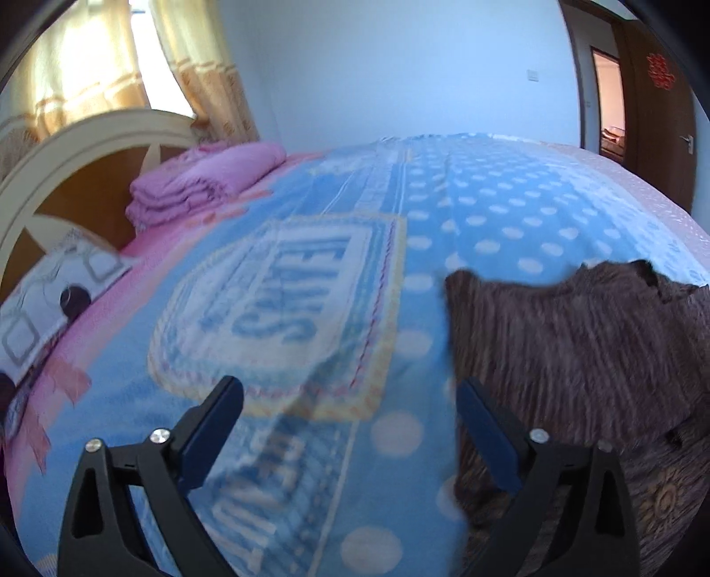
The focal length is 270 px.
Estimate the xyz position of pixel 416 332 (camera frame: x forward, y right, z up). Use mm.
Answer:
(208, 55, -24)

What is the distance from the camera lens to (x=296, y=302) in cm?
26.8

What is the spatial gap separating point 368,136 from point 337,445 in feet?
6.918

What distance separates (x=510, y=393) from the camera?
14.4 cm

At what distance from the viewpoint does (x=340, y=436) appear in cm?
15.3

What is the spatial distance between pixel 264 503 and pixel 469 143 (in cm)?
105.4

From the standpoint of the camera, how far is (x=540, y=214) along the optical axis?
0.316 metres

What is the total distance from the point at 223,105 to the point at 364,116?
3.443ft

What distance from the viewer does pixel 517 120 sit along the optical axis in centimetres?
136.7

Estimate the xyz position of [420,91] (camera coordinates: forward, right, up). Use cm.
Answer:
(145.5, 52.8, 150.4)

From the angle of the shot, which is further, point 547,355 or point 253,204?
point 253,204

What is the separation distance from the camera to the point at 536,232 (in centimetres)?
28.5

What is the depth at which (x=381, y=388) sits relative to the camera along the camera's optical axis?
0.175 metres

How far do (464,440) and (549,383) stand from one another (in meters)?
0.073

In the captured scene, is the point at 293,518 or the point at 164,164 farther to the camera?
the point at 164,164

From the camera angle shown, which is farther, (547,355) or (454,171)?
(454,171)

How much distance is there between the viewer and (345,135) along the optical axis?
5.903 ft

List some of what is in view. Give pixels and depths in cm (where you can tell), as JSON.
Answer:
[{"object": "patterned pillow", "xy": [53, 302]}, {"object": "cream headboard", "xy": [80, 151]}, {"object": "wooden door", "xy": [657, 111]}, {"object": "folded pink blanket", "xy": [204, 182], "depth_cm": 66.5}]
